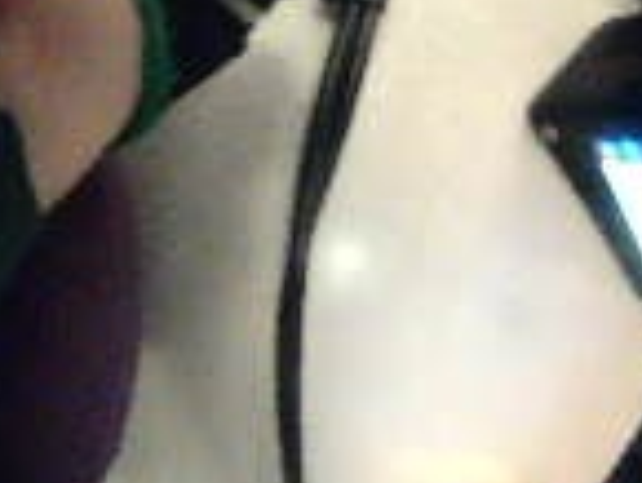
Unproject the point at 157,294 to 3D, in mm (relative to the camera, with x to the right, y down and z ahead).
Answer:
(-43, 13, 85)

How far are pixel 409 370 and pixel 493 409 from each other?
48 millimetres

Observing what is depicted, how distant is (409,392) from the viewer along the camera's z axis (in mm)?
104

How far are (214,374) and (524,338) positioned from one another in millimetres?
106

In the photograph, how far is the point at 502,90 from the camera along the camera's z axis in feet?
0.271

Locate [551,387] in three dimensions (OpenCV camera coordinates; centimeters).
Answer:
(9.7, 6.5, 11.5)

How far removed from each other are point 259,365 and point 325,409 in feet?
0.093

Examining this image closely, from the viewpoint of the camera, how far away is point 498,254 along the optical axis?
0.096 m

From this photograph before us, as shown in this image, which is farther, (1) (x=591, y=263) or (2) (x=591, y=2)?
(1) (x=591, y=263)

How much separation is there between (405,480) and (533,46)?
167mm

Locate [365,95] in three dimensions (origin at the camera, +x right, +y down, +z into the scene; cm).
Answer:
(1.0, -3.7, 8.0)

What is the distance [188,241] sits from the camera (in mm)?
83

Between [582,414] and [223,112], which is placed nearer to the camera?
[223,112]

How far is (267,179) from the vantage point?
81mm

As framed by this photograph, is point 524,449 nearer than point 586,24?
No

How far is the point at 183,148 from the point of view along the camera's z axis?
0.077m

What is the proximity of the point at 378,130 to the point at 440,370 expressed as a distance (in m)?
0.079

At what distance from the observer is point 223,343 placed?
0.090m

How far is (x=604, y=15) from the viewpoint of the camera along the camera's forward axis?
0.075m

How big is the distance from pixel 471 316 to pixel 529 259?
2.8cm

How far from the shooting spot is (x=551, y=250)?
9.9 cm
